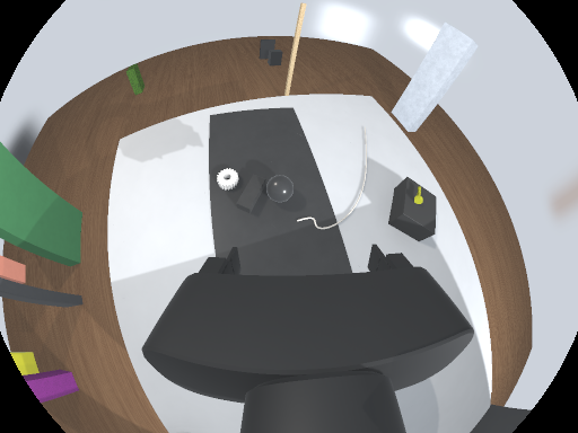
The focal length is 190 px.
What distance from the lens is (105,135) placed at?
1414 millimetres

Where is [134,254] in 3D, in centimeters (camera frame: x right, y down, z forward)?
(-29.1, 7.1, 27.9)

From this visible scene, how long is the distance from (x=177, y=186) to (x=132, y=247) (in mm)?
154

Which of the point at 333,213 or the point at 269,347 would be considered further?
the point at 333,213

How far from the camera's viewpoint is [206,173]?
0.365 meters

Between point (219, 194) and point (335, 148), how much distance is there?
0.289 m

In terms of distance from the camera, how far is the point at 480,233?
1.620 meters

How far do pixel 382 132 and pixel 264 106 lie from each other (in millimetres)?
355

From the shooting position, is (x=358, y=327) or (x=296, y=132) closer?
(x=358, y=327)

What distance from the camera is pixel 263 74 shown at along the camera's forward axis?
208.2 cm

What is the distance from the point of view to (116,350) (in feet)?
2.453

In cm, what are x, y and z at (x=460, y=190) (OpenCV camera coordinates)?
(225.0, -34.9, 182.8)

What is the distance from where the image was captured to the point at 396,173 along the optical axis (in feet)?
1.455

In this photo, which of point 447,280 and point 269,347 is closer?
point 269,347

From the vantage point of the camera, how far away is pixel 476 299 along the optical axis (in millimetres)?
334

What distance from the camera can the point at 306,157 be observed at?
0.411 m

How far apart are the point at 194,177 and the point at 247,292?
34.7cm
